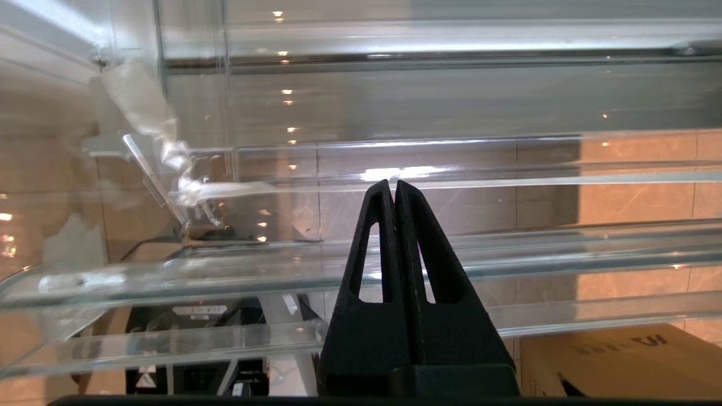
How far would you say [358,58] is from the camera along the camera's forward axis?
0.24m

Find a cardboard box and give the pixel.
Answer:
(620,355)

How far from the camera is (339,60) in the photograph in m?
0.24
